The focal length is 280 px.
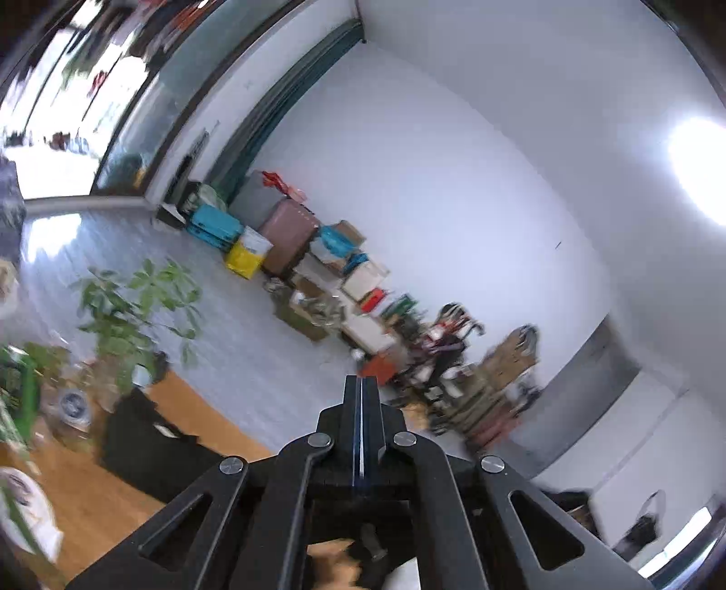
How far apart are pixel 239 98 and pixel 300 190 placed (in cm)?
119.0

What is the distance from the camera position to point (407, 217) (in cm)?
259.5

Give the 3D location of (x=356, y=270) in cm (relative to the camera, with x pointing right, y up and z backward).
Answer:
(-3.0, 34.0, -246.7)

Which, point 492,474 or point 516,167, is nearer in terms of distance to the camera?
point 492,474

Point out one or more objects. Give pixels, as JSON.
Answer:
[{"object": "round wooden desk", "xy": [91, 499]}]

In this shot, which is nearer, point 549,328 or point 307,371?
point 307,371

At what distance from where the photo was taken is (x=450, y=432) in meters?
2.652

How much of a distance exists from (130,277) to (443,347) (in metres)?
2.229

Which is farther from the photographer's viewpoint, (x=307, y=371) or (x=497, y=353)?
(x=497, y=353)

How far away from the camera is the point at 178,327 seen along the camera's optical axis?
130.5 centimetres

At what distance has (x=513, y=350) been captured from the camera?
265.0 centimetres

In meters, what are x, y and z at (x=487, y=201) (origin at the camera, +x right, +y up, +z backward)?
(1.283, 1.084, -2.477)

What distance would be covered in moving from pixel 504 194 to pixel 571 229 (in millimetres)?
972

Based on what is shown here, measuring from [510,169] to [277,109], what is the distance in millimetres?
2530

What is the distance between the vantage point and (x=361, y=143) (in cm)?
245.8

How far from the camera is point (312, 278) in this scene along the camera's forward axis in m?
2.362

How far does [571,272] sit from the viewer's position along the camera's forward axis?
2.551m

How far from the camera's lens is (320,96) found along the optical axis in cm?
234.4
